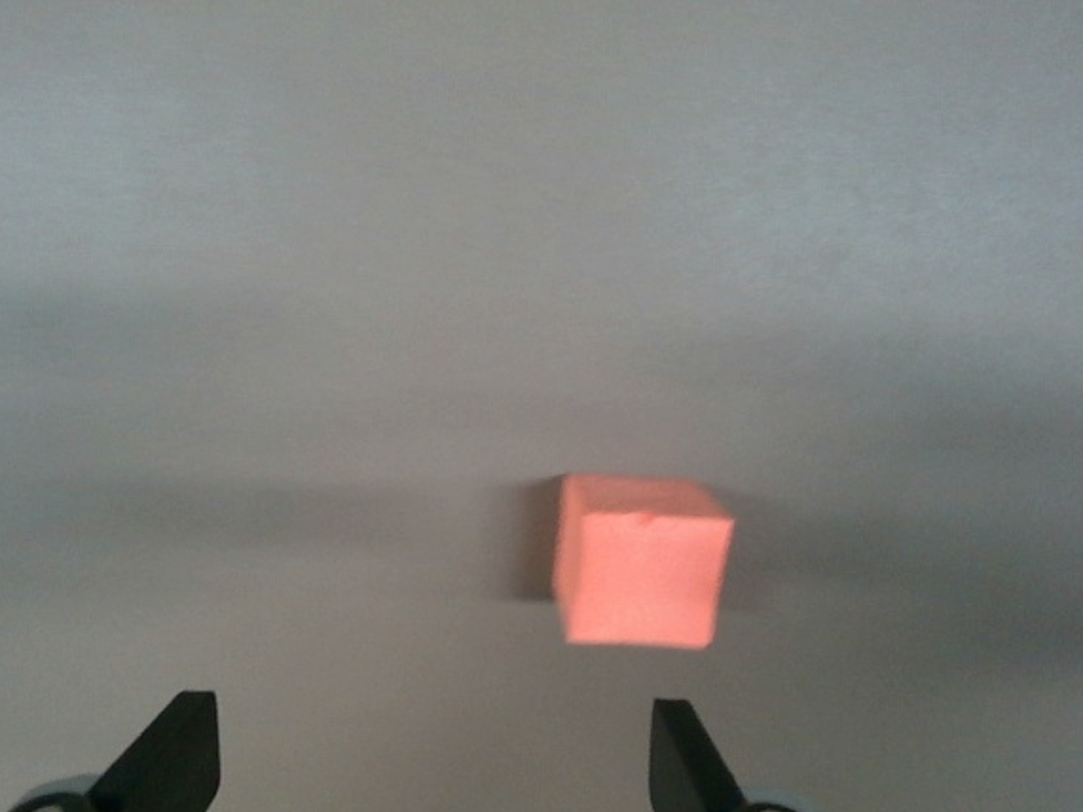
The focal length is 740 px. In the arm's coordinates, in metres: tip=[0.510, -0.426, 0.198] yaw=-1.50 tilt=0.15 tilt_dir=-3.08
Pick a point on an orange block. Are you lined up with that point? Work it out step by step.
Orange block: pixel (642, 543)
Spot straight below the gripper: (461, 491)
Gap right in the image ~ 0.077 m
Gap up in the image ~ -0.008 m
Image right, in the arm's axes = (cos(yaw), sin(yaw)) = (cos(-1.50), sin(-1.50)) = (0.071, -0.997)
Image up, in the arm's axes = (-sin(yaw), cos(yaw)) = (0.997, 0.071)
Move = gap right * image right + gap up * image up = 0.077 * (0.071, -0.997) + (-0.008) * (0.997, 0.071) = (-0.003, -0.077) m
Target = tip + move = (0.510, -0.426) + (-0.003, -0.077) = (0.507, -0.503) m
Length of the move = sqrt((-0.003)**2 + (-0.077)**2) = 0.077 m
Lined up (within 0.02 m)? 0.077 >= 0.02, so no
